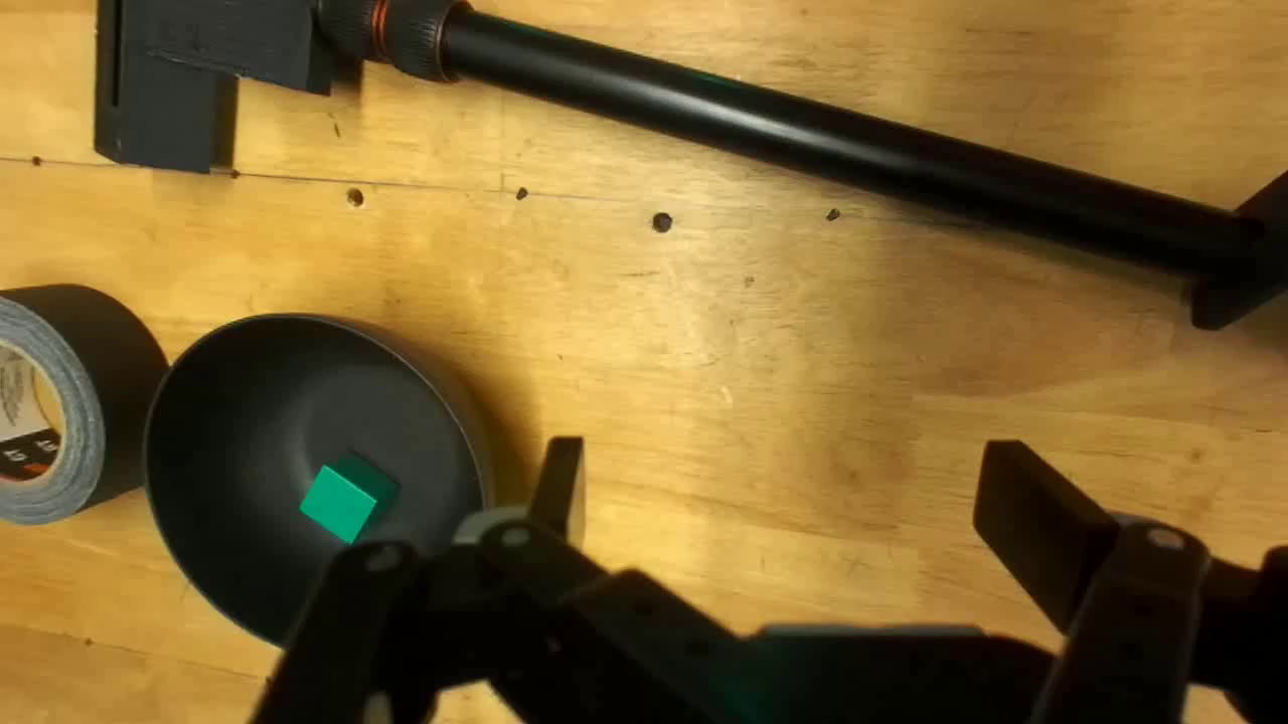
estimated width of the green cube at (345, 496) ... 0.038 metres
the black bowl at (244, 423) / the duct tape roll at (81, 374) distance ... 0.083 metres
